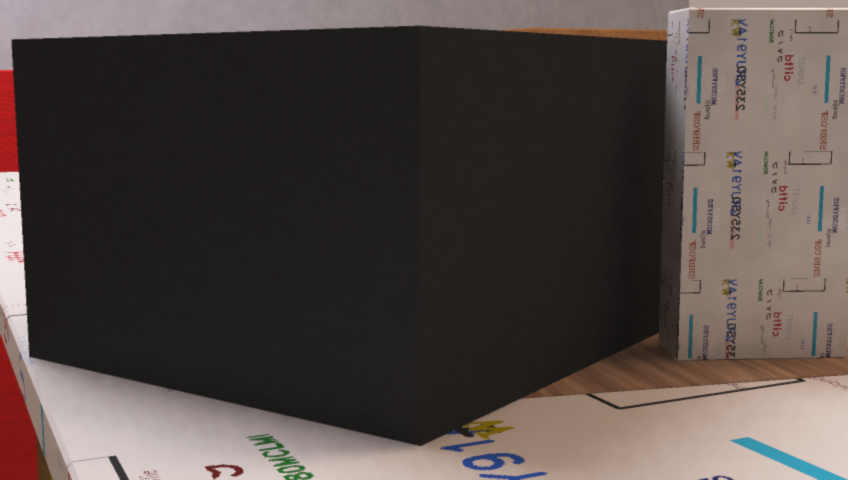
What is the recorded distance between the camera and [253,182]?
0.49 m

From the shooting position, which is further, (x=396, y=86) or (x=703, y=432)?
(x=703, y=432)

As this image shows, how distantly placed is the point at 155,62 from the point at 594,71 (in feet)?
0.70

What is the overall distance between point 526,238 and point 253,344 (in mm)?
134

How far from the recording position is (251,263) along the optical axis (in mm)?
498

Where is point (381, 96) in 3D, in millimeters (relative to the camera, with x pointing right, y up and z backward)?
(-17, 58, -445)

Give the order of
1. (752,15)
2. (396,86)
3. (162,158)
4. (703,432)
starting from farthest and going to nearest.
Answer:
(752,15) > (162,158) > (703,432) > (396,86)

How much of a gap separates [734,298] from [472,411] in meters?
0.18

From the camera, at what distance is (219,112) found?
19.61 inches

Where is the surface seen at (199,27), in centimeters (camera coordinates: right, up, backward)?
(-68.2, 64.5, -336.7)

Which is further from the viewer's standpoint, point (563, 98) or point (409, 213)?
point (563, 98)

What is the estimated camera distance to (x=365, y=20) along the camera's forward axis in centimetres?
388.6

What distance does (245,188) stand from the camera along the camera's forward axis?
0.49m

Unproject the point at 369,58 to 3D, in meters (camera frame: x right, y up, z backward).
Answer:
(-0.022, 0.073, -0.447)

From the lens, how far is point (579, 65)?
0.54 m

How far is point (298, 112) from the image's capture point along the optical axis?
1.547 feet

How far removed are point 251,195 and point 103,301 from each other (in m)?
0.12

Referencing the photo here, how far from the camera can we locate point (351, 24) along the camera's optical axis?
3.84m

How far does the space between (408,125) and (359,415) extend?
127 mm

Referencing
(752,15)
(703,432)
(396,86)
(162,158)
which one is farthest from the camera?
(752,15)

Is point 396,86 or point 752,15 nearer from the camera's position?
point 396,86

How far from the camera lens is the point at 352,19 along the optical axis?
383.9 cm
